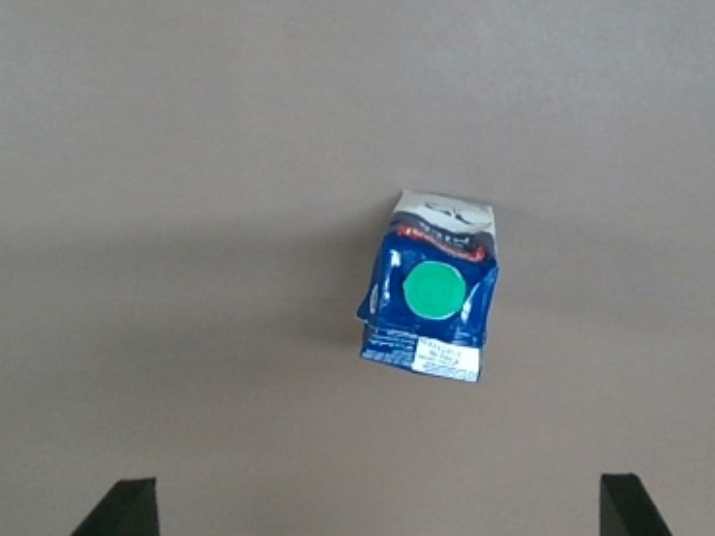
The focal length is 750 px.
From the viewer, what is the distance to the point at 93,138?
0.63 m

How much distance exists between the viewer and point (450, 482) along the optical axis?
66.1 centimetres

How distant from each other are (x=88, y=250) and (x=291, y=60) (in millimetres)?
234

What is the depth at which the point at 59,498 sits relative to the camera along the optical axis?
2.295 ft

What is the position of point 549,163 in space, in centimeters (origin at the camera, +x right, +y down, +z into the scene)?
(15.7, -8.6, 59.8)

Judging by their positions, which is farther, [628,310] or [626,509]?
[628,310]

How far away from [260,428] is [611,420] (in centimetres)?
30.2

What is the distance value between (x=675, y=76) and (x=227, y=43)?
0.36m

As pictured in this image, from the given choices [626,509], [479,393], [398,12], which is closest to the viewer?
[626,509]

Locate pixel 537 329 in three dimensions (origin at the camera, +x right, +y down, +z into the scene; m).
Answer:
(0.152, 0.052, 0.626)

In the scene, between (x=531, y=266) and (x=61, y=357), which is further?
(x=61, y=357)

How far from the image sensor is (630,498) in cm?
13.4

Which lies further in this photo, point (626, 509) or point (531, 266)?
point (531, 266)

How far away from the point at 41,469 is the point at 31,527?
56mm

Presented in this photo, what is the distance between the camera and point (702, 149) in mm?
583

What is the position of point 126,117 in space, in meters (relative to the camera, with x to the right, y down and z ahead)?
(-0.188, -0.125, 0.626)

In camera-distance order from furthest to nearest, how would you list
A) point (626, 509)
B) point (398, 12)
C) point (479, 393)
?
point (479, 393) → point (398, 12) → point (626, 509)

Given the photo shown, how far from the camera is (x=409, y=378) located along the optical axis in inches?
25.43

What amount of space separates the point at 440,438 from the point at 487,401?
5.2 centimetres

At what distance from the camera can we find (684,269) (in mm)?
604

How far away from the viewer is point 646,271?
1.992ft

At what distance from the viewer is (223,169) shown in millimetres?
627

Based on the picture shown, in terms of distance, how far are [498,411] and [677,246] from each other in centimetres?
20.5
